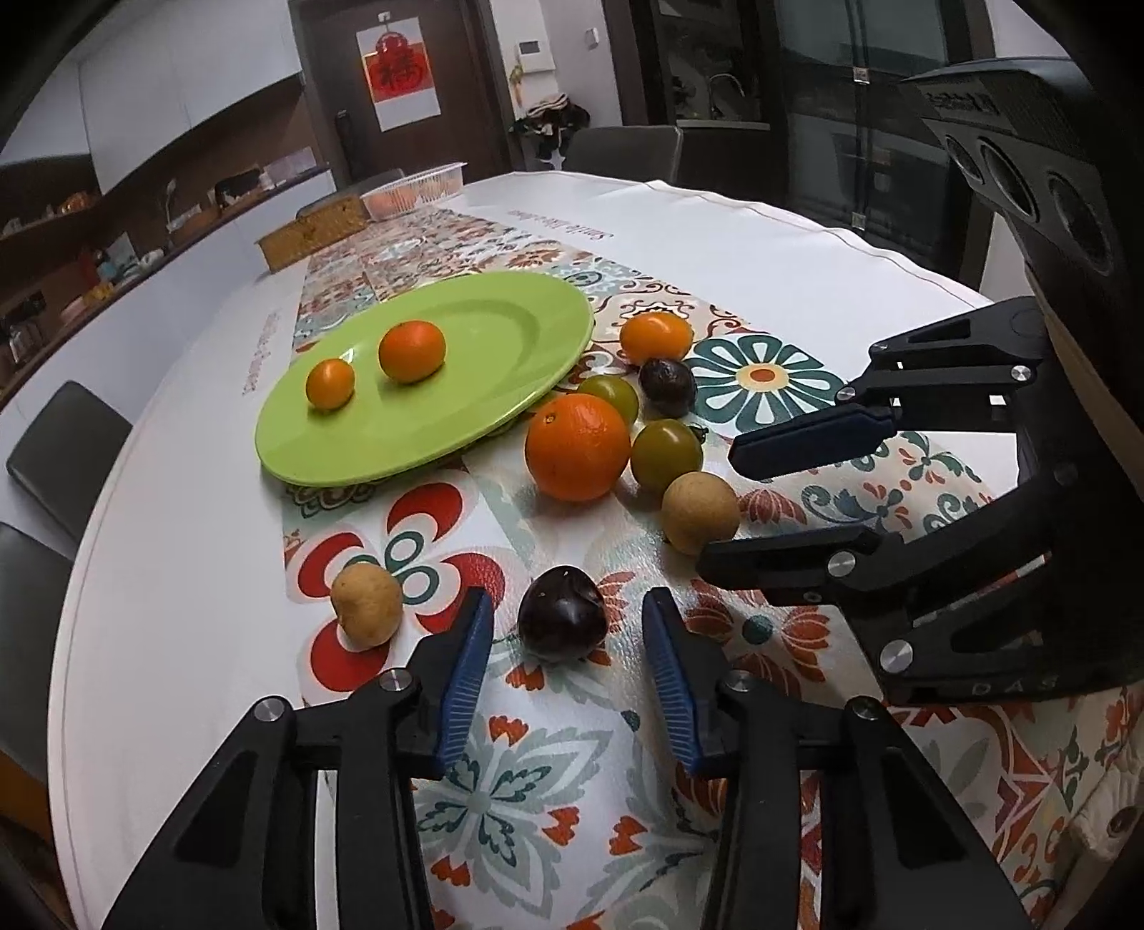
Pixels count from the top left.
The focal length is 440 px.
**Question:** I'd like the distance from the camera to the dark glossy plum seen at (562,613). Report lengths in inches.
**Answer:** 4.6 in, roughly.

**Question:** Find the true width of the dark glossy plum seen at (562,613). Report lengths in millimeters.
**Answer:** It's about 25 mm across.

